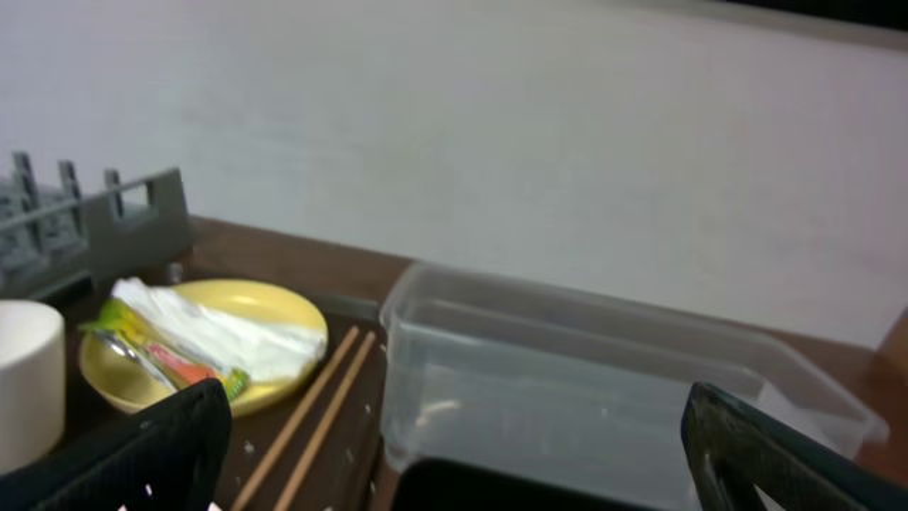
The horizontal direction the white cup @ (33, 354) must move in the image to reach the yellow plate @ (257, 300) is right.
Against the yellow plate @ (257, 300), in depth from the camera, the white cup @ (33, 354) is closer.
